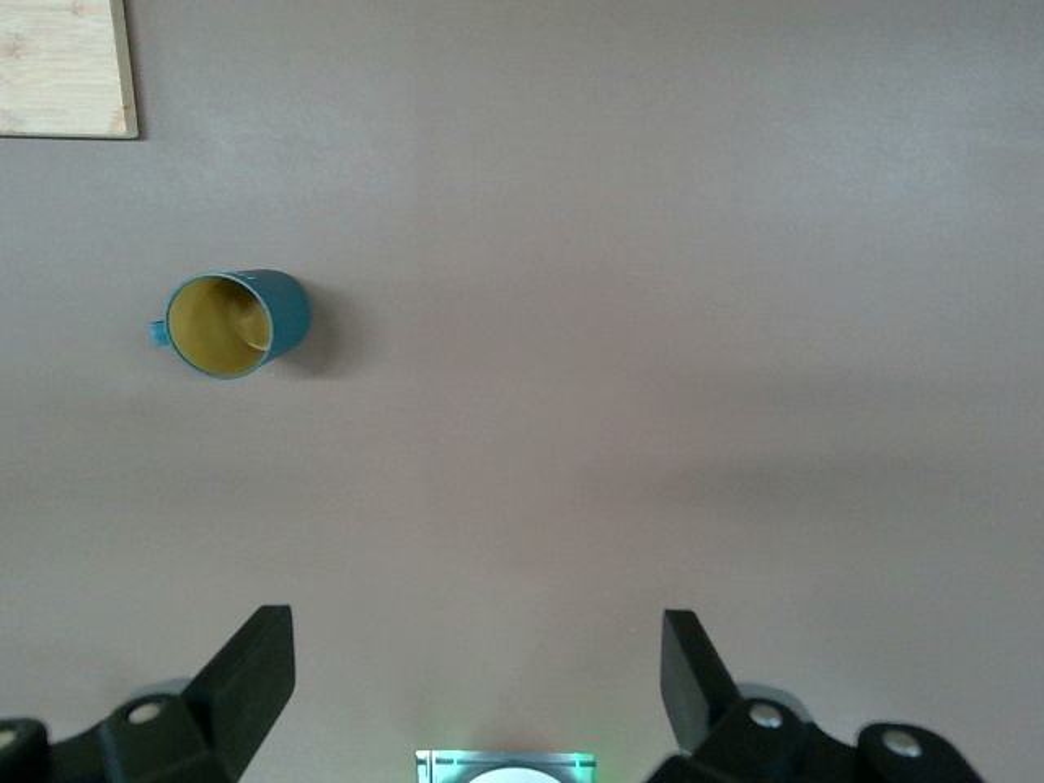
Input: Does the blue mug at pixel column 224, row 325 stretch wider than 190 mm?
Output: no
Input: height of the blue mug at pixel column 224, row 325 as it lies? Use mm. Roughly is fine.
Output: 90 mm
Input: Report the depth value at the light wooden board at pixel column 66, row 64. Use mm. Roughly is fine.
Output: 505 mm
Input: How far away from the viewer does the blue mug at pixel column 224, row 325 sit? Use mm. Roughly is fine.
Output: 551 mm
